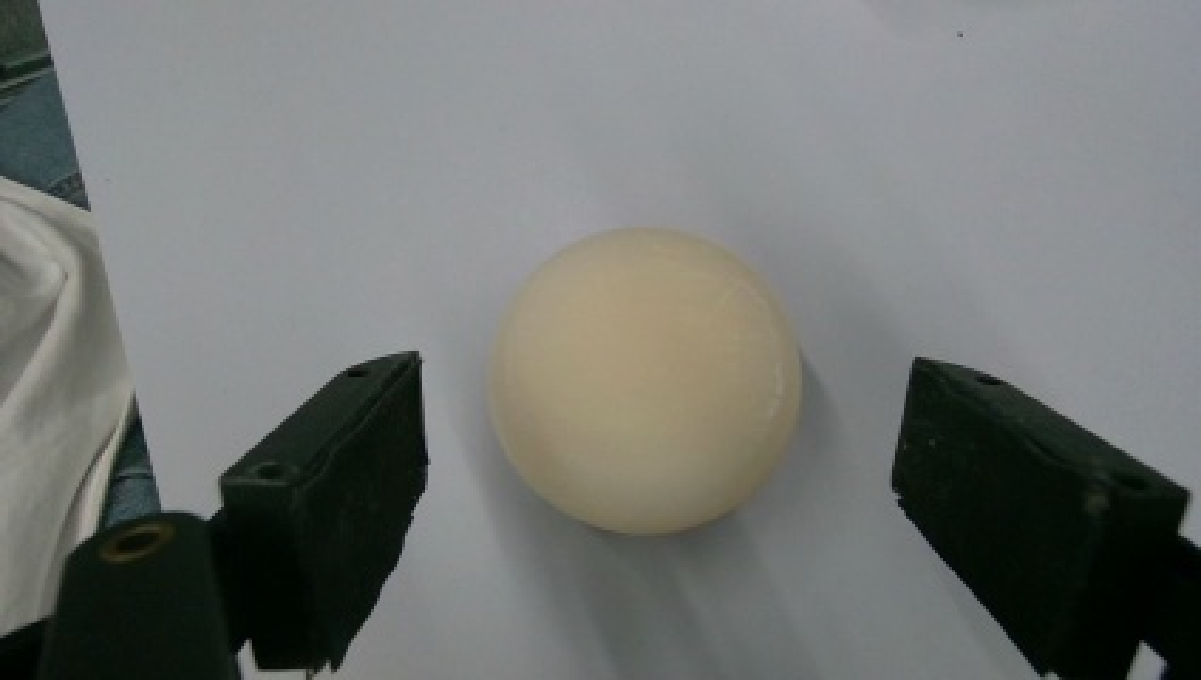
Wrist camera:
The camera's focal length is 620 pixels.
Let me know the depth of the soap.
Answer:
127 millimeters
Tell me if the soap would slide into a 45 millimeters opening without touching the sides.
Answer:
Nope
